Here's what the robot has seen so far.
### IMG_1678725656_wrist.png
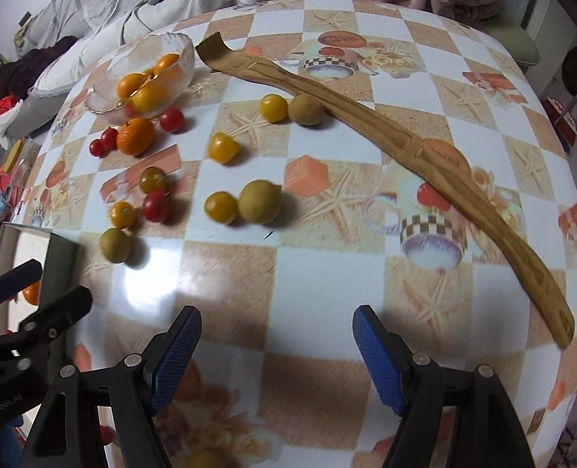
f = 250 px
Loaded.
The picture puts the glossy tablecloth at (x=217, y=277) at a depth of 151 mm.
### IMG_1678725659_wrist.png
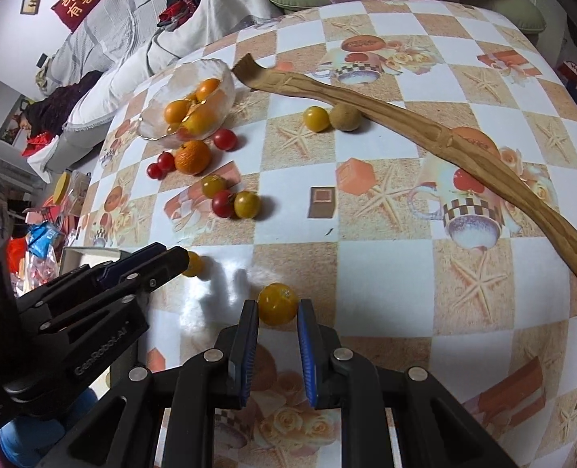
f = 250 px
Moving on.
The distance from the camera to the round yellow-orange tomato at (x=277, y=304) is 116 mm.
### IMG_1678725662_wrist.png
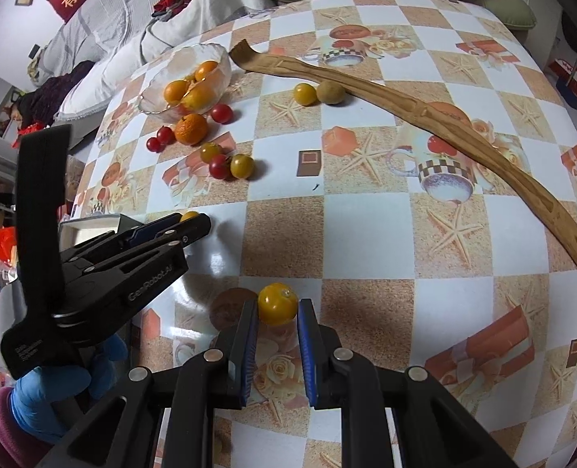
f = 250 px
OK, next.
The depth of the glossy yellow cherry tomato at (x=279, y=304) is 116 mm.
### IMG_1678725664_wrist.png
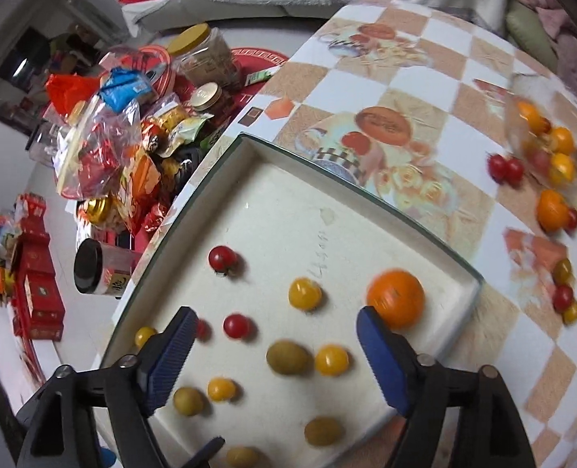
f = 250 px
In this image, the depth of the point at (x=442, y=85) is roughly 188 mm.
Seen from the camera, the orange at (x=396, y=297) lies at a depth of 132 mm.
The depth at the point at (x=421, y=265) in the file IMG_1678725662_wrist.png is 155 mm.
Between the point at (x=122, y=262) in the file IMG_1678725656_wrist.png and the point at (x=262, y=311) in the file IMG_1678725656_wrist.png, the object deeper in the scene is the point at (x=122, y=262) in the file IMG_1678725656_wrist.png.
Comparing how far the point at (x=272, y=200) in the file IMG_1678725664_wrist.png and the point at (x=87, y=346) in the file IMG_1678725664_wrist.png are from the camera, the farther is the point at (x=87, y=346) in the file IMG_1678725664_wrist.png.
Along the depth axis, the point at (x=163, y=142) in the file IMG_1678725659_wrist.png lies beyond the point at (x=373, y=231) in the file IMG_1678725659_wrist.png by 60 mm.
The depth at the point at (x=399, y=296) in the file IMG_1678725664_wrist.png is 132 mm.
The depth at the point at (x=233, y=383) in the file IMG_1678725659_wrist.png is 67 mm.
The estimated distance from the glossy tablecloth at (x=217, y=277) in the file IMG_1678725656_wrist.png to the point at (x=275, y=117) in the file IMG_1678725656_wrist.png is 122 mm.
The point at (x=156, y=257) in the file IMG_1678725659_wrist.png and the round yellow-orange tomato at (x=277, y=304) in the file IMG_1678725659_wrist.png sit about 85 mm from each other.
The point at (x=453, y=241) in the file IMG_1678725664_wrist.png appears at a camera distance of 157 mm.
